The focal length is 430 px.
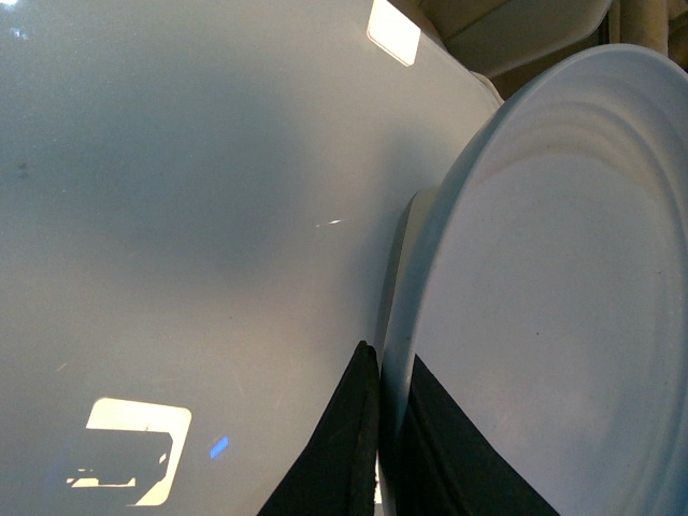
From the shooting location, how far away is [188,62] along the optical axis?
0.380 meters

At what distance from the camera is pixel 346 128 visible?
18.85 inches

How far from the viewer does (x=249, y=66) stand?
1.365ft

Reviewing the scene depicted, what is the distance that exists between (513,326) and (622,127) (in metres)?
0.082

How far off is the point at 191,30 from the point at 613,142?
1.211 feet

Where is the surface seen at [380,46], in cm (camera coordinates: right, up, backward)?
(4.5, 26.6, -52.2)

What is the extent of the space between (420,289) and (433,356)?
39 mm

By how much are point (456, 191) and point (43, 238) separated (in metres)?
0.320

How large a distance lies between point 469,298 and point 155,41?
14.56 inches

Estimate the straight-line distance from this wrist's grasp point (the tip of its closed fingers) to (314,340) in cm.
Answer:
33.2

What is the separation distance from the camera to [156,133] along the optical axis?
1.172 feet

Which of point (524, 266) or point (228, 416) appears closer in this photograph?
point (524, 266)

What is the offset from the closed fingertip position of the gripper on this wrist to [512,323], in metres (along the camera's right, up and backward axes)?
(0.045, 0.003, -0.034)

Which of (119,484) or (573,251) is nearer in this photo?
(573,251)

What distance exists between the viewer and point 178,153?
0.367 m

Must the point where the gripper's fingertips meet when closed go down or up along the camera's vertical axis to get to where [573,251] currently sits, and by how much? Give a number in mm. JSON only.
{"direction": "up", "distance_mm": 26}

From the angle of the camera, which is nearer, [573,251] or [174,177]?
[573,251]

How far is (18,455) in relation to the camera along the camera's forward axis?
11.16 inches

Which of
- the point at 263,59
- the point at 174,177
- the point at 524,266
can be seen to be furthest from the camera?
the point at 263,59

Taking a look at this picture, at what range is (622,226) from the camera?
166 millimetres

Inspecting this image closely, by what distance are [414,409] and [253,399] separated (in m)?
0.335

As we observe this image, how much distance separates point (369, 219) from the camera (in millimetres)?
485

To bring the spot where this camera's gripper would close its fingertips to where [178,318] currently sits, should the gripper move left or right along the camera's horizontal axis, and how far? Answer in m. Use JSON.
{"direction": "left", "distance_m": 0.144}

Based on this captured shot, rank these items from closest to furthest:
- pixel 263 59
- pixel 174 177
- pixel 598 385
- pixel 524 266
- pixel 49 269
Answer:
pixel 524 266, pixel 598 385, pixel 49 269, pixel 174 177, pixel 263 59

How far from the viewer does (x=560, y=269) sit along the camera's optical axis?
148 millimetres

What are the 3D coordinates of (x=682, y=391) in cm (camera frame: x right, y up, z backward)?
(14.8, -5.6, -18.6)

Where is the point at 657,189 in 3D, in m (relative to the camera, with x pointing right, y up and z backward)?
(0.125, 0.030, -0.169)
